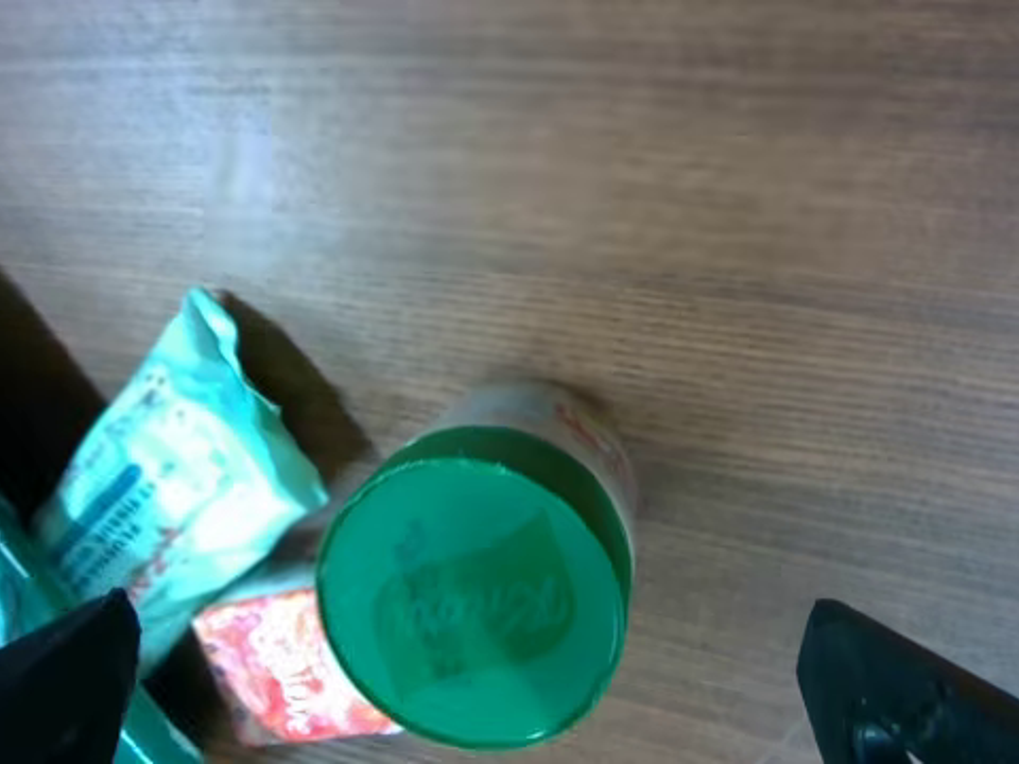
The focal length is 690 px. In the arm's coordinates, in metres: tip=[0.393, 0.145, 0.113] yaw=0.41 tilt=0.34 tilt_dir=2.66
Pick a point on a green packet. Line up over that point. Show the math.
Green packet: at (190, 484)
Going straight down, the gripper lands at: (516, 520)
Offset right in the image ≈ -0.114 m
Offset up in the image ≈ -0.020 m, after correcting for the viewing angle (in raw pixels, the point is above the landing spot)
Image right, in the arm's axes = (cos(yaw), sin(yaw)) = (cos(0.41), sin(0.41)) = (0.917, 0.399)
Image up, in the arm's axes = (-sin(yaw), cos(yaw)) = (-0.399, 0.917)
Move = offset right × image right + offset up × image up = -0.114 × (0.917, 0.399) + (-0.020) × (-0.399, 0.917) = (-0.097, -0.064) m
New position = tip + move = (0.393, 0.145) + (-0.097, -0.064) = (0.296, 0.081) m
Length of the move = √((-0.097)² + (-0.064)²) = 0.116 m
Lined up before moving (within 0.02 m)? 0.116 ≥ 0.02, so no
